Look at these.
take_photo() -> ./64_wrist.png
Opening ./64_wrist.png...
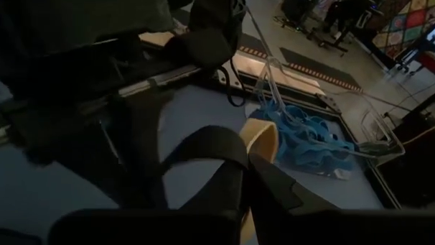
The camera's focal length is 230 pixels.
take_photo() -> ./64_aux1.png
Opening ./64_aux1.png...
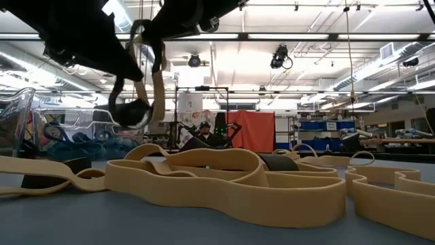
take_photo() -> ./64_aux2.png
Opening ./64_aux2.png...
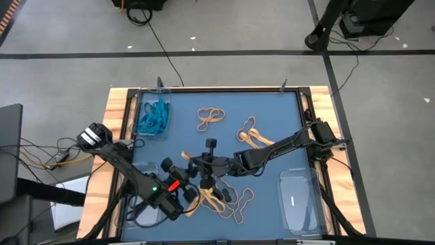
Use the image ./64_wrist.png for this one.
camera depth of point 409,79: 4.29 metres
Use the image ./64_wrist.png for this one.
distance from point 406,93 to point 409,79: 0.57 metres
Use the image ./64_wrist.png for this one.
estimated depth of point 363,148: 0.49 metres
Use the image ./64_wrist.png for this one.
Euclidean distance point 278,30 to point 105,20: 4.07 metres
